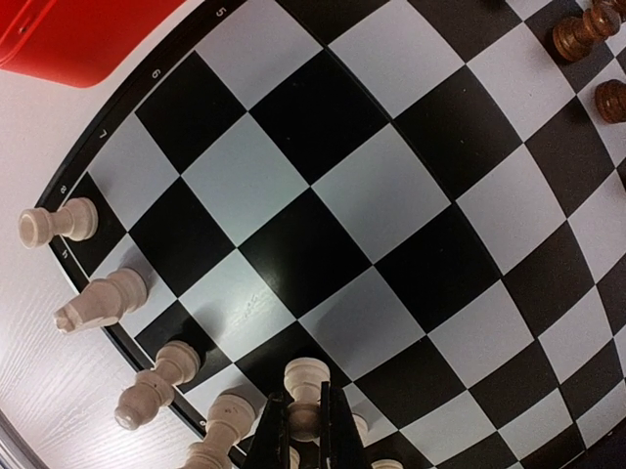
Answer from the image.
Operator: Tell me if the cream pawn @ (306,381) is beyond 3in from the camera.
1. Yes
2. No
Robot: 1
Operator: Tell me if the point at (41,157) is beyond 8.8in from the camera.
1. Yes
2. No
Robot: 2
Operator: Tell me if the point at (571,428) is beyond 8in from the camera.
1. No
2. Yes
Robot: 1
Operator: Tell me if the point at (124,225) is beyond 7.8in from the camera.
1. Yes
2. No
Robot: 2
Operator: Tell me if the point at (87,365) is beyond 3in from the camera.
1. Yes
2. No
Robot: 1
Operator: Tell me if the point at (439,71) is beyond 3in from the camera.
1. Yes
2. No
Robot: 1
